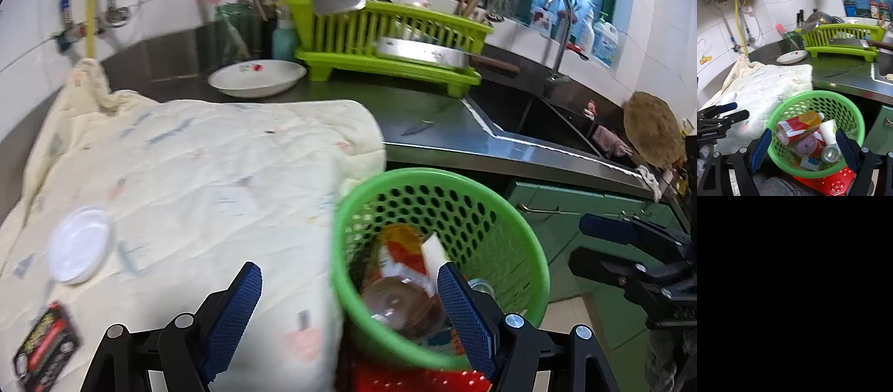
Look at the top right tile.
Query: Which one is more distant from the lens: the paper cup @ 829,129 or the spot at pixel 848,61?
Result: the spot at pixel 848,61
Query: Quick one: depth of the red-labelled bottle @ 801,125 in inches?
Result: 11.1 inches
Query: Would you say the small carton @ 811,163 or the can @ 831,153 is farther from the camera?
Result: the small carton
